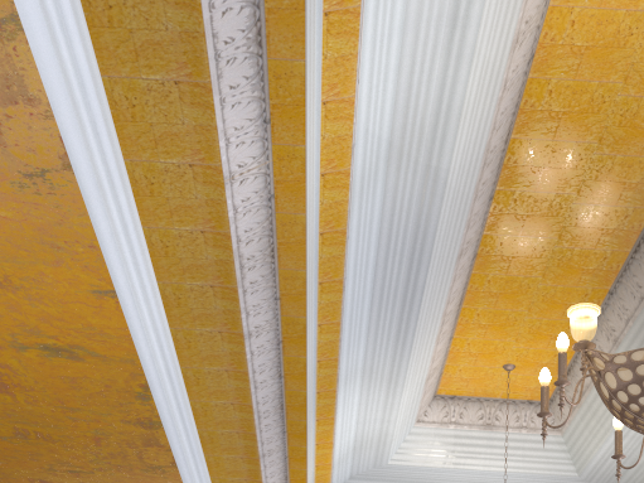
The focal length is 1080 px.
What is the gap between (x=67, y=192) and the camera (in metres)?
3.40

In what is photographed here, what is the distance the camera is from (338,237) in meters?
5.19

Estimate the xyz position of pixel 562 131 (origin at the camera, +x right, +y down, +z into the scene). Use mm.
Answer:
(1191, -503, 5855)

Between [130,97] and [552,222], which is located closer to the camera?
[130,97]

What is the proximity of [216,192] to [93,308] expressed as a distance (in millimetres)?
681

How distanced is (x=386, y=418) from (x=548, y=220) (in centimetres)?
206

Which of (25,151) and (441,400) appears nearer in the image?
(25,151)

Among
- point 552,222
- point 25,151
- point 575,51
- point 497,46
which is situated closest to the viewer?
point 25,151

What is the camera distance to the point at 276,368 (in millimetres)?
5889

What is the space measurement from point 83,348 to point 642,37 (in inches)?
110

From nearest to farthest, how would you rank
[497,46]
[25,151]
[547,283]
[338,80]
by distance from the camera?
1. [25,151]
2. [338,80]
3. [497,46]
4. [547,283]

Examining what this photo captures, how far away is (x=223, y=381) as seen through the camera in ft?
19.3

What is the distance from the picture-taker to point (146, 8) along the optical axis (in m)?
3.60

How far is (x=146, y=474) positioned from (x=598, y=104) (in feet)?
9.34

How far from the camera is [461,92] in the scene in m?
4.88

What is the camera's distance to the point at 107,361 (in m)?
4.40

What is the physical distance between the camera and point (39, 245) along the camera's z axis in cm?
367

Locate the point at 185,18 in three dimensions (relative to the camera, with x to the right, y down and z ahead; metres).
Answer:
(-0.41, -0.63, 3.62)

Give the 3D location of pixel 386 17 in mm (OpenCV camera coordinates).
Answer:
(230, -762, 4406)

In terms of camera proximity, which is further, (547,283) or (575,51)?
(547,283)

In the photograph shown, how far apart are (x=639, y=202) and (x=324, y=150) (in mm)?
2416

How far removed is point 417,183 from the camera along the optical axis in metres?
5.42

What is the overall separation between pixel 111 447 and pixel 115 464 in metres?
0.26
